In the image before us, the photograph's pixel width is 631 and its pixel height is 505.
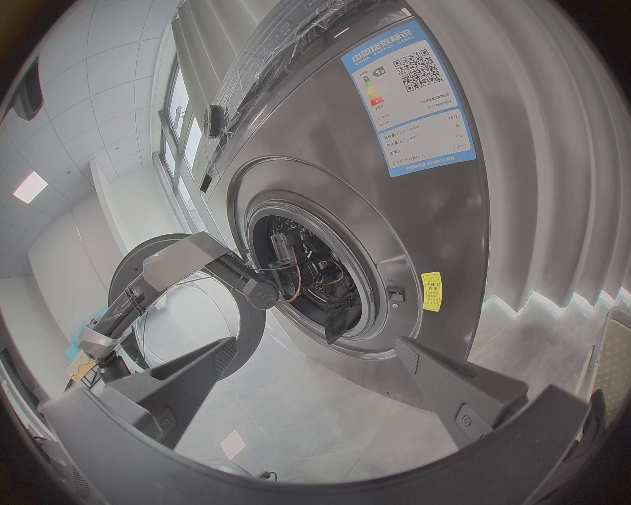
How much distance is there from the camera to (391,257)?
173 mm

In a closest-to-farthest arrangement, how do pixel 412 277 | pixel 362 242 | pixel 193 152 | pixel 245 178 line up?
pixel 412 277 → pixel 362 242 → pixel 245 178 → pixel 193 152

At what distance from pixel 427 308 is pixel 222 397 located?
3.051 ft

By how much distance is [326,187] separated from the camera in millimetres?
177

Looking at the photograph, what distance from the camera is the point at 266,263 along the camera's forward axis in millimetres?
435

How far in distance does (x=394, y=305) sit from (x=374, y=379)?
31.3cm

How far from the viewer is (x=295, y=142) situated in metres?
0.161

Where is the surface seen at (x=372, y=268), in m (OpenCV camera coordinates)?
(0.069, 0.020, 0.203)

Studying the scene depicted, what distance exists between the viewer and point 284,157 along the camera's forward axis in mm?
183

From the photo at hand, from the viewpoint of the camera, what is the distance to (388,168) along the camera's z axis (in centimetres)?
12.3

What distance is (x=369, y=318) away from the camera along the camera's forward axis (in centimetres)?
25.4

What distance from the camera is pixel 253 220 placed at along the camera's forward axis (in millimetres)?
315

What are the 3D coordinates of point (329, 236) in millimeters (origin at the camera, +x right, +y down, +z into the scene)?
(17, -20, 214)

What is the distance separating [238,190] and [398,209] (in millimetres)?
284

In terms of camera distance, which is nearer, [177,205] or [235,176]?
[235,176]

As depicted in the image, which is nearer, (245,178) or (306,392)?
(245,178)

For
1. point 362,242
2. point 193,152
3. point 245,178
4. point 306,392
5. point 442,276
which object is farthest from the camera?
point 193,152

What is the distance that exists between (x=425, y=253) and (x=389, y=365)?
0.272m

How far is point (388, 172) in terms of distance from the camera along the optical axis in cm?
12.4

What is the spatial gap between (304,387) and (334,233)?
0.637m

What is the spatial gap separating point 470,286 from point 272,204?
0.884ft

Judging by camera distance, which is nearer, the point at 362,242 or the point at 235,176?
the point at 362,242

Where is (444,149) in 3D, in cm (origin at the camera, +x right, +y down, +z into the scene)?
(8.9, -7.1, 8.9)
